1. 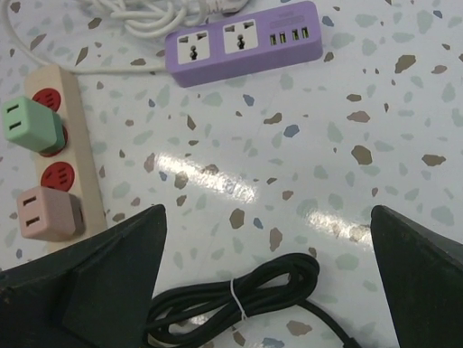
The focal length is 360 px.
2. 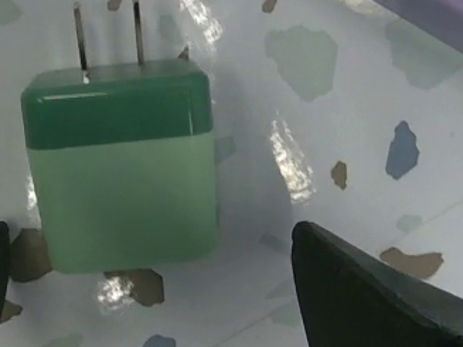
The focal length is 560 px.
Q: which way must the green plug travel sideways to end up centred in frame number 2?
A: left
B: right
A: B
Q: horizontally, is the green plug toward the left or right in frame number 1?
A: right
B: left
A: B
